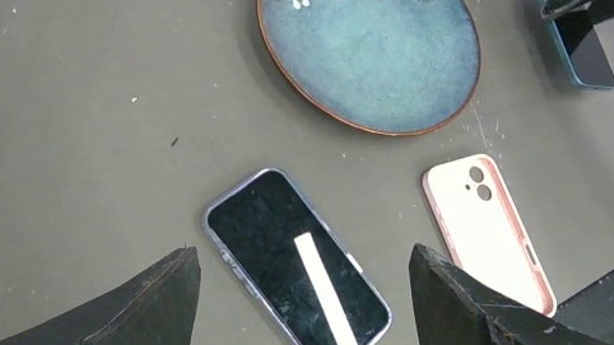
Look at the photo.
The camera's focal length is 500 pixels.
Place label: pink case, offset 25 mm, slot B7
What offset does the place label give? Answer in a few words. 25 mm
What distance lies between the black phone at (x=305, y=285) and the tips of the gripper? Approximately 21.0 cm
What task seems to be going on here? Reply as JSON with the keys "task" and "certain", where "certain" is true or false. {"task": "possibly picking up the black phone", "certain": false}
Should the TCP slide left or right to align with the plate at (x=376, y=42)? Right
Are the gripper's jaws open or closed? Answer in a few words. They are open.
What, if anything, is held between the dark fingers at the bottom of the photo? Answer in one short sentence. The fingers are not holding anything.
